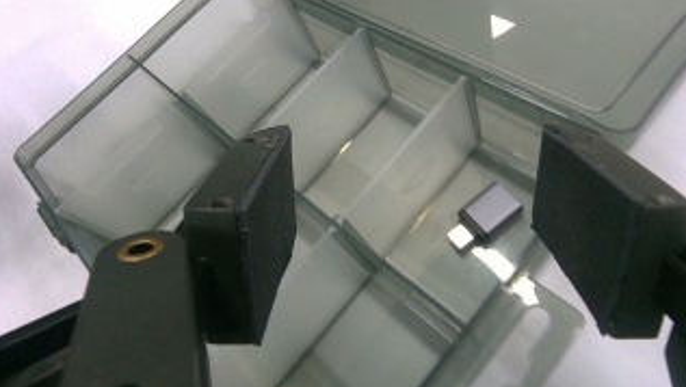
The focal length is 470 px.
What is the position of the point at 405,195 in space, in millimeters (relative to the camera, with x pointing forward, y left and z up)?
(161, -22, -1)

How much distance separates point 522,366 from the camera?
0.113 m

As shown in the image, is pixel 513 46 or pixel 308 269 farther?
pixel 513 46

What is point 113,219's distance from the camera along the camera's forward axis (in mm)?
203

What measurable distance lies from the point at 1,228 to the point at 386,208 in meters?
0.216

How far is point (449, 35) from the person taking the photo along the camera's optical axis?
212 millimetres

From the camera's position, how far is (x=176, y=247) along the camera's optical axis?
7.4 cm

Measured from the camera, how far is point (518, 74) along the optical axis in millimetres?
189

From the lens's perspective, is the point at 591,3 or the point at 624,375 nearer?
the point at 624,375

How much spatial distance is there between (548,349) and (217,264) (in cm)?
8.4

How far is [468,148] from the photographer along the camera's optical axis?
0.579ft

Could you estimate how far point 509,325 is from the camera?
0.118 m

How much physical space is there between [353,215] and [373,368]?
2.16 inches

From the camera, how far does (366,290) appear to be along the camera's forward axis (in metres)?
0.171

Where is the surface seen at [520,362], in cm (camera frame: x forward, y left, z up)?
(11.4, -4.4, -4.1)

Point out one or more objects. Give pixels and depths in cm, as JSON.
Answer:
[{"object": "small grey adapter", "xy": [487, 212], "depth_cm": 16.0}]

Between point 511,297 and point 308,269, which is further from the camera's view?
point 308,269

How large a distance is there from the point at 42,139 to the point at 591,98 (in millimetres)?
232
